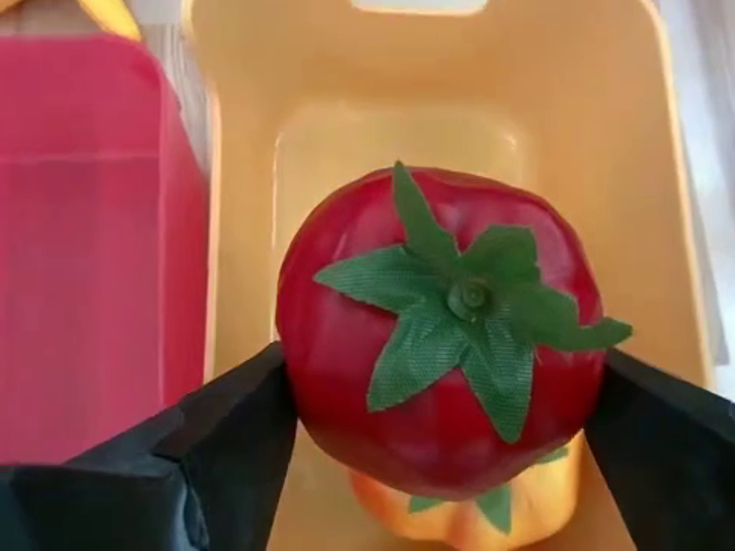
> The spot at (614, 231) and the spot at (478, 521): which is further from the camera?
The spot at (614, 231) is farther.
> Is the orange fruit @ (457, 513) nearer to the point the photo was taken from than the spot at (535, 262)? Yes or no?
no
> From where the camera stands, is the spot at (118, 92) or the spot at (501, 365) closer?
Closer: the spot at (501, 365)
